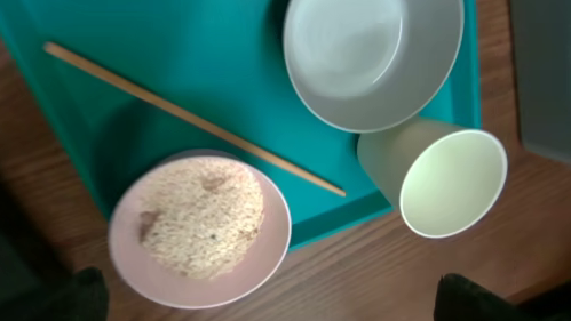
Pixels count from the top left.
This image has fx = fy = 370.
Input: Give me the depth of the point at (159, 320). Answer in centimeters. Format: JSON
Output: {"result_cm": 32.7}
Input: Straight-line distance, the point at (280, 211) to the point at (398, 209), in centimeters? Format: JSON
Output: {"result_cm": 8.0}
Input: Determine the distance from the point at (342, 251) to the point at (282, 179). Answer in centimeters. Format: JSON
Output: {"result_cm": 10.3}
